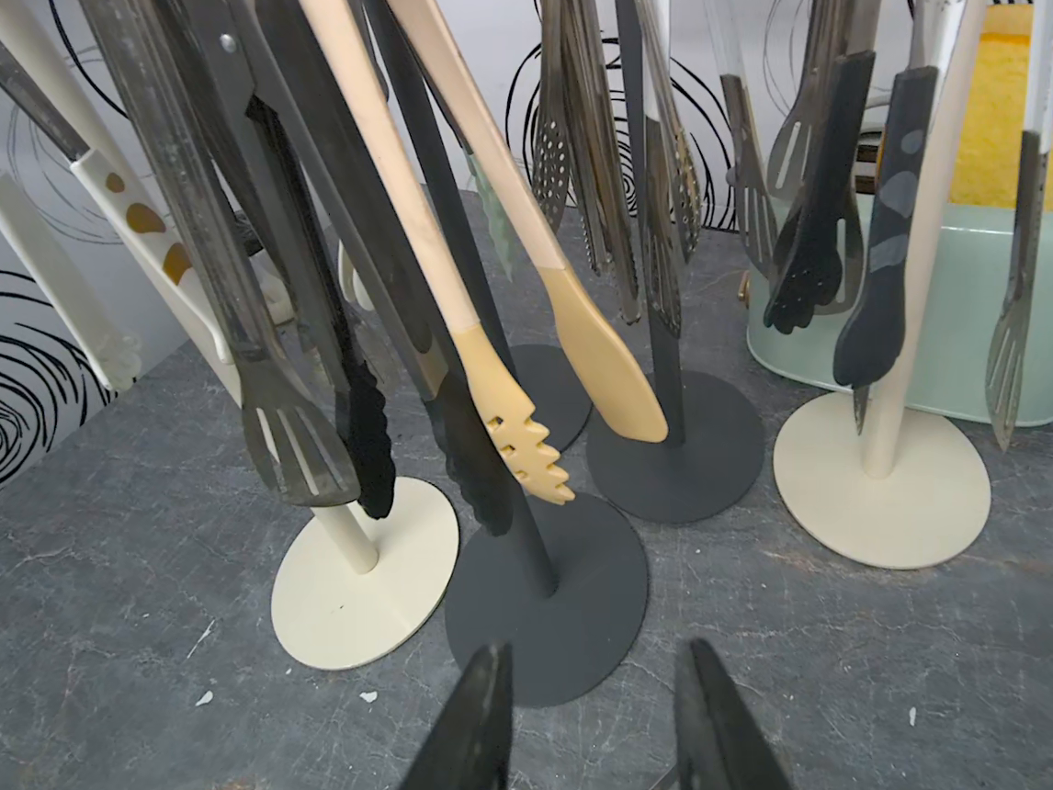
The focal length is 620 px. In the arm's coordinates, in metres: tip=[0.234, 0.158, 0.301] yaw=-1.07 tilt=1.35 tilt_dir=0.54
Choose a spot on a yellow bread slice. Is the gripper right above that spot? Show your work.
Yellow bread slice: at (987, 171)
Spot straight below the gripper: below the picture
Error right in the picture ~ 0.221 m
Error up in the picture ~ 0.306 m
Picture right, in the arm's axes = (cos(yaw), sin(yaw)) = (cos(-1.07), sin(-1.07)) = (0.480, -0.877)
Picture up, in the arm's axes = (-sin(yaw), cos(yaw)) = (0.877, 0.480)
Move = error right * picture right + error up * picture up = 0.221 * (0.480, -0.877) + 0.306 * (0.877, 0.480) = (0.374, -0.047) m
Target = tip + move = (0.234, 0.158) + (0.374, -0.047) = (0.608, 0.111) m
Distance to move = sqrt(0.374**2 + (-0.047)**2) = 0.377 m
Lined up (within 0.02 m)? 0.377 >= 0.02, so no
